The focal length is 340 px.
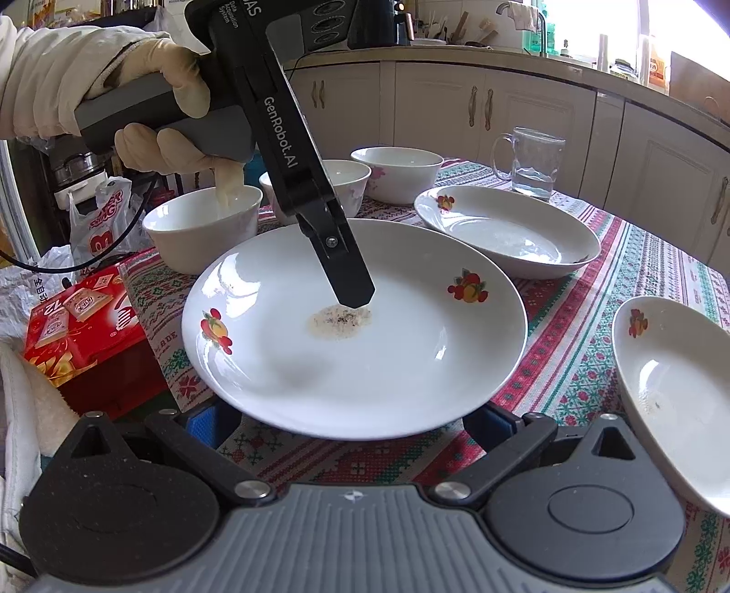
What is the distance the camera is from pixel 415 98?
104.6 cm

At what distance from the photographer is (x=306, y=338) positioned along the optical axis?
162 mm

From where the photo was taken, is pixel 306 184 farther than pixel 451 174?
No

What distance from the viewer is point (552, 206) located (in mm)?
312

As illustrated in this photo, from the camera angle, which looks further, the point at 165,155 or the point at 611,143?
the point at 611,143

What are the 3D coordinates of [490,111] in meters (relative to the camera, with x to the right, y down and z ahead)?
(0.436, -0.642, 0.878)

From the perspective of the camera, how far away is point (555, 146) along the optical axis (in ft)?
1.160

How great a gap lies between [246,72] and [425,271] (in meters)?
0.145

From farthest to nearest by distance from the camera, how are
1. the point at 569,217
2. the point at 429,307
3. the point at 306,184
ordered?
the point at 569,217 → the point at 429,307 → the point at 306,184

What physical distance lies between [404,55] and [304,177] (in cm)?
123.3

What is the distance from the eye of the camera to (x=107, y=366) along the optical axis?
0.361 meters

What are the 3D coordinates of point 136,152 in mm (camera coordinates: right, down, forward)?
(-126, -94, 152)

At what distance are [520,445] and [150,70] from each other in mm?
241

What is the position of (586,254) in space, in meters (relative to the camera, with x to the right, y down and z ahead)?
(0.205, -0.052, 0.245)

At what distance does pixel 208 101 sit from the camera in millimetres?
142

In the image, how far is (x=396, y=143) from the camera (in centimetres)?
121.7

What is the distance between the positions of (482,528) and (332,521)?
2.5cm

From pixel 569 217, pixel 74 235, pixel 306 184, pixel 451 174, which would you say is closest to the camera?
pixel 306 184

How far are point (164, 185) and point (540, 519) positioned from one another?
5.511 ft

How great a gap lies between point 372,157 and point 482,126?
2.545 feet

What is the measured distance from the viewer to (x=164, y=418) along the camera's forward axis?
81 mm

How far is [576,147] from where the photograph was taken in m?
0.730

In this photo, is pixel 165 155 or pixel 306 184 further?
pixel 165 155
